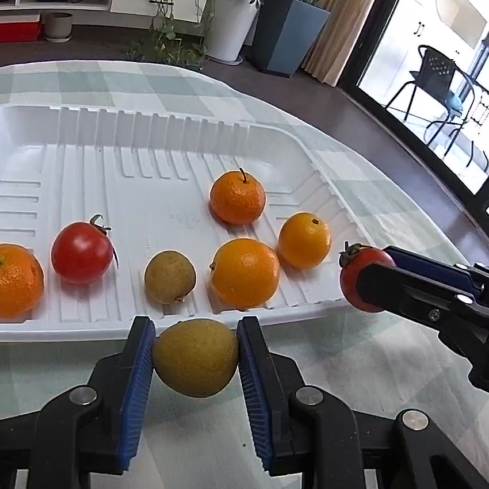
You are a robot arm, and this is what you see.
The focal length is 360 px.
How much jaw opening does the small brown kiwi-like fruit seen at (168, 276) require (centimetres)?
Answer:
2.9 cm.
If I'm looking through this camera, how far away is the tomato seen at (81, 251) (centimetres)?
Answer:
18.0 cm.
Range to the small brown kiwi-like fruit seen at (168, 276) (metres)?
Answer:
0.190 m.
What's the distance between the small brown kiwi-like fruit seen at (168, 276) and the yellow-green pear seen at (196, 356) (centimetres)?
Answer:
8.7 cm.
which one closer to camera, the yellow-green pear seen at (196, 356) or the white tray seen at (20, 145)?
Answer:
The yellow-green pear.
